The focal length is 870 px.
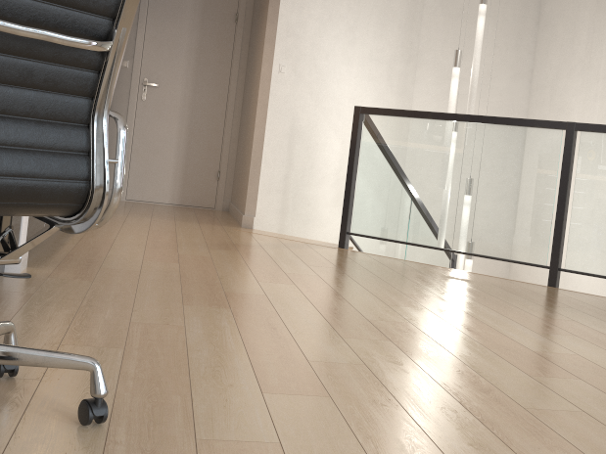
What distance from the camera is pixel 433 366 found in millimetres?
2763

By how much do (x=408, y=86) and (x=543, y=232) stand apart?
3.50m

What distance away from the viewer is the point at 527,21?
339 inches

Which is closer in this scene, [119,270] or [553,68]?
[119,270]

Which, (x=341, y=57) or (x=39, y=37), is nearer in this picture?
(x=39, y=37)

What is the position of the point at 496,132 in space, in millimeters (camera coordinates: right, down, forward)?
(1227, -597, 5421)

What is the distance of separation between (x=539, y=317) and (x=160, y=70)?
16.9ft

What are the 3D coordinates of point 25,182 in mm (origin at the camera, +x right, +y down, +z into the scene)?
(-544, -89, 1736)

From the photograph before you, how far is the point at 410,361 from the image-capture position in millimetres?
2798

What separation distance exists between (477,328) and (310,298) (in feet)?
2.40

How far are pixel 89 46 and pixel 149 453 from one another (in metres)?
0.81

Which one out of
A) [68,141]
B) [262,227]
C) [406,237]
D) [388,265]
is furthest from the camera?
[262,227]

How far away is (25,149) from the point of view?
1733 mm

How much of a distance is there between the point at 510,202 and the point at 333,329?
2.54 metres

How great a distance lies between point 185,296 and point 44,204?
175 cm

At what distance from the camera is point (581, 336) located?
11.8 feet

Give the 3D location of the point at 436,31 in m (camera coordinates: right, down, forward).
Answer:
(1.32, -1.94, 8.49)

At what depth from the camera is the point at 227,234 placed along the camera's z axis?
6180 millimetres

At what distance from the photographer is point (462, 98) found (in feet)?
28.2

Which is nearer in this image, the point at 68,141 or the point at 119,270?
the point at 68,141

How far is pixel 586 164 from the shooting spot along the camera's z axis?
5.08 meters

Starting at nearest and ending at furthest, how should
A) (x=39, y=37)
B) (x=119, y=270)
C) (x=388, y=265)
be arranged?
(x=39, y=37)
(x=119, y=270)
(x=388, y=265)

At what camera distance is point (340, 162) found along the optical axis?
763 centimetres
